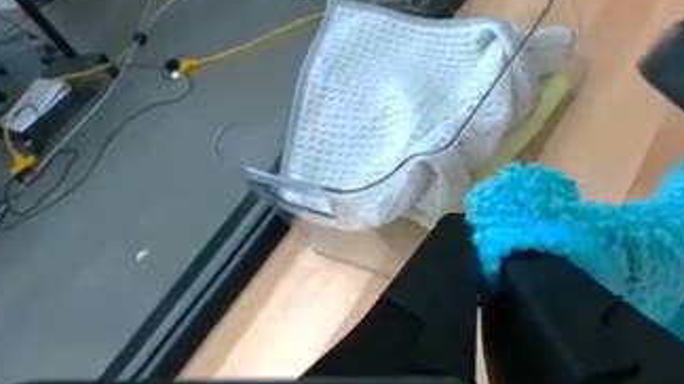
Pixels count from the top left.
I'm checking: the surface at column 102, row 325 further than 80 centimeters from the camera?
Yes.
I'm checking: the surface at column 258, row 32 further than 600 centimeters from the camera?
No.
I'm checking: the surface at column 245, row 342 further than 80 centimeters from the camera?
No.
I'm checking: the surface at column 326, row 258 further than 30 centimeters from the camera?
Yes.
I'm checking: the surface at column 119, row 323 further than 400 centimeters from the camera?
No.
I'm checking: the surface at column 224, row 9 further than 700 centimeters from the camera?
No.
